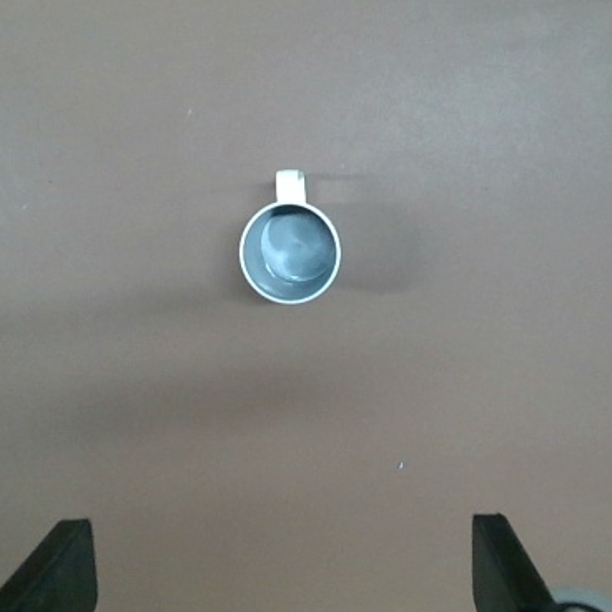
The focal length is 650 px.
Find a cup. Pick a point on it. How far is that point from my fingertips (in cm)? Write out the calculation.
Where the fingertips would meet: at (286, 526), depth ≈ 16.4 cm
Cup: at (288, 243), depth ≈ 61.1 cm
Ahead = object depth - fingertip depth = 61.1 - 16.4 = 44.7 cm
Right of the fingertips ≈ -2.7 cm
Down from the fingertips ≈ -10.5 cm
Straight-line distance = √(ahead² + right² + down²) = √(44.7² + (-2.7)² + (-10.5)²) = 46.0 cm
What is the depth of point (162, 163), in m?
0.609
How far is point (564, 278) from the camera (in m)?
0.607
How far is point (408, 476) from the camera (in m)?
0.648
